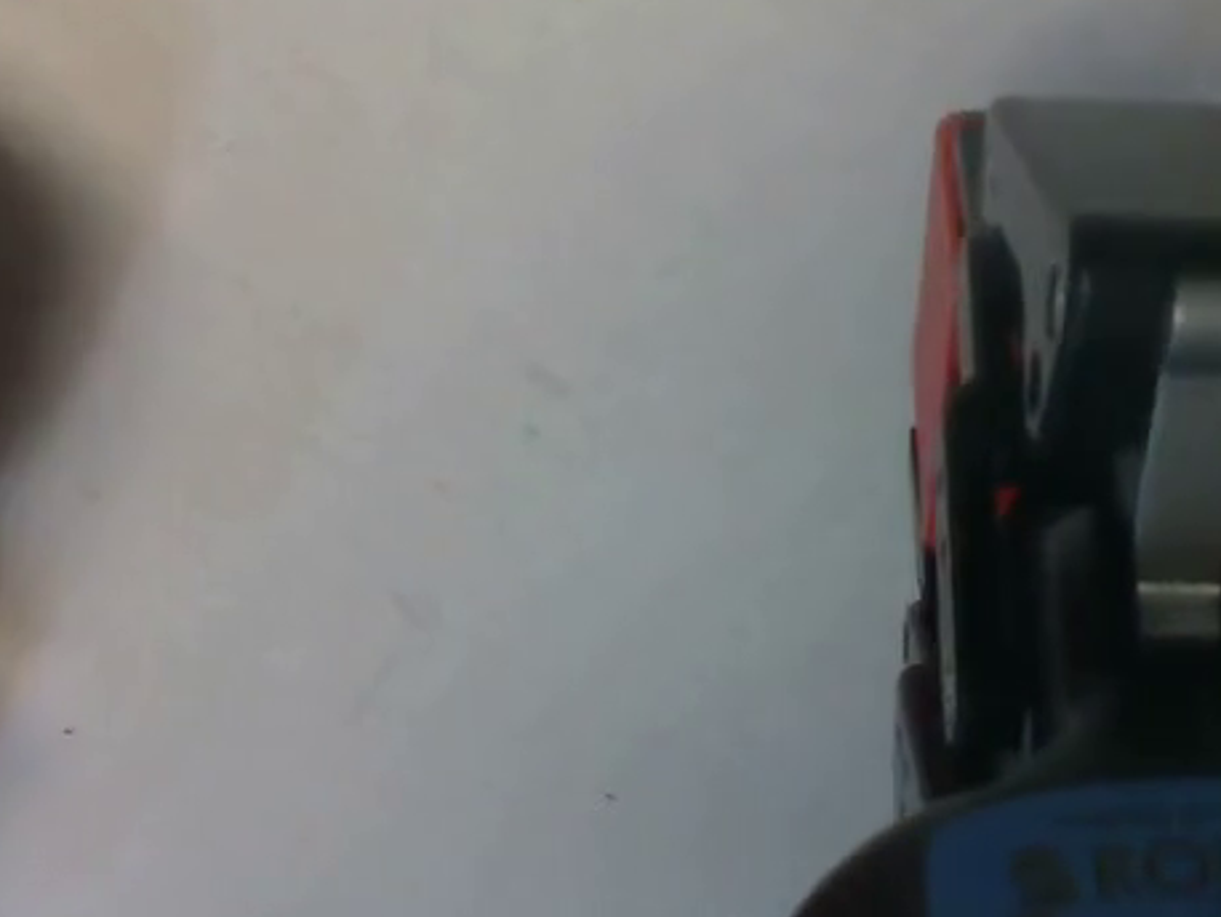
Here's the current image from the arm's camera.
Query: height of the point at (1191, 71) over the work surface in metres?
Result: 0.000
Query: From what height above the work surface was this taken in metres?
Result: 0.278
